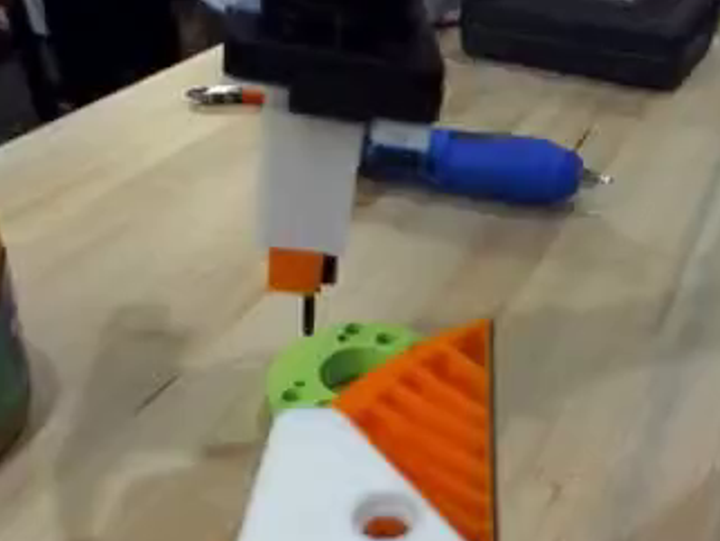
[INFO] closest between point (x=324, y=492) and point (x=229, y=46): Point (x=324, y=492).
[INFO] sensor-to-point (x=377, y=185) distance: 0.62 m.
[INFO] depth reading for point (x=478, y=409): 0.16 m.
